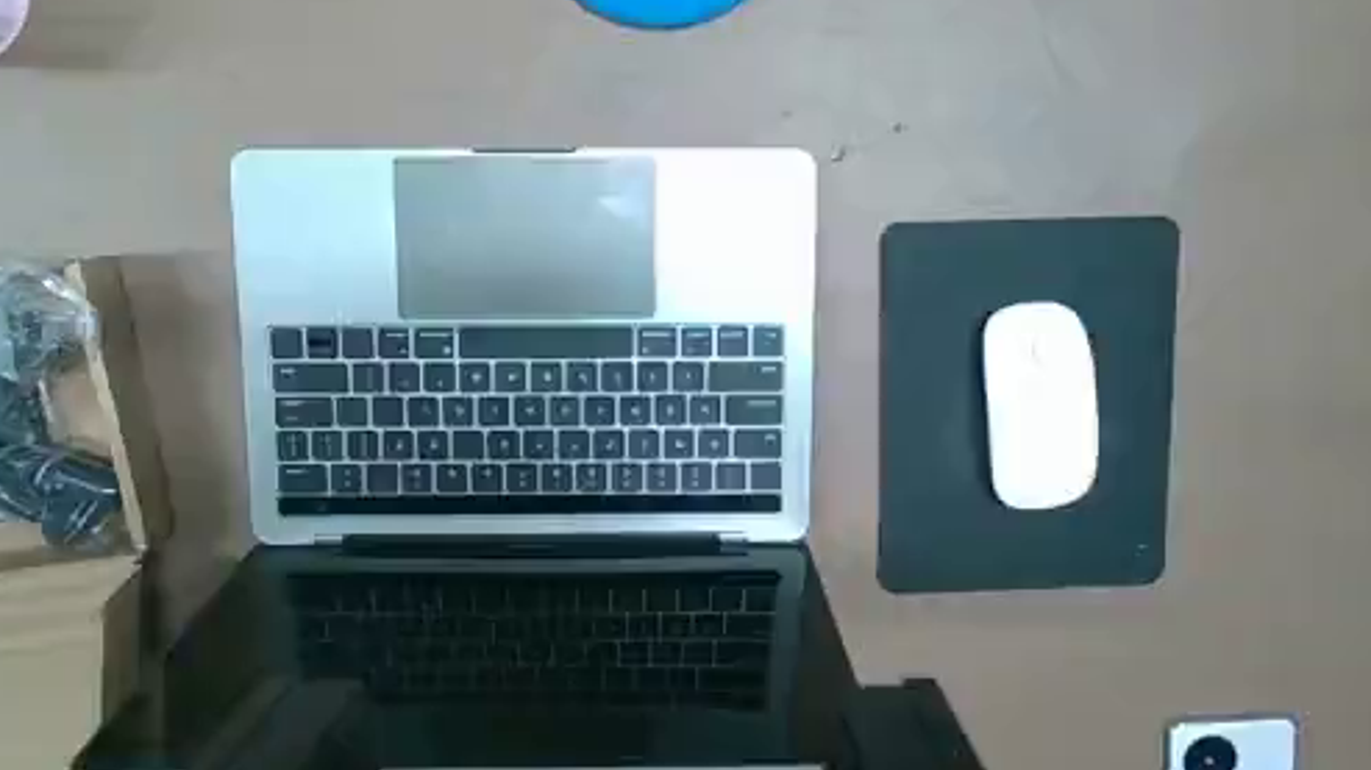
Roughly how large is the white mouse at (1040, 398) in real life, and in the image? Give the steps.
True size: about 11.1 cm
Edges: (1034, 305), (1049, 507)
Size in pixels = sqrt((1049 - 1034)^2 + (507 - 305)^2) = 203 px
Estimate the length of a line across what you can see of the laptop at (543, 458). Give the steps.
True size: about 30.6 cm
Edges: (249, 461), (811, 457)
Size in pixels = sqrt((811 - 249)^2 + (461 - 457)^2) = 562 px
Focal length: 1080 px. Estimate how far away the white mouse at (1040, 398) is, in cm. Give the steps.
Depth = focal length * true size / size in pixels = 1080 * 11.1 / 203 = 59.1 cm
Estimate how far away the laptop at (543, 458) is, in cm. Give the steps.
Depth = focal length * true size / size in pixels = 1080 * 30.6 / 562 = 58.8 cm
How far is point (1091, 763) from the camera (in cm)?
62.7
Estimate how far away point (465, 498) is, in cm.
58.9
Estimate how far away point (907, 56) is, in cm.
56.3
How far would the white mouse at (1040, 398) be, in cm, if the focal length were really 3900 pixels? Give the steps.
Depth = focal length * true size / size in pixels = 3900 * 11.1 / 203 = 213.3 cm
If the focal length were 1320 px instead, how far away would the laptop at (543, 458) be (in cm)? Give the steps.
Depth = focal length * true size / size in pixels = 1320 * 30.6 / 562 = 71.9 cm
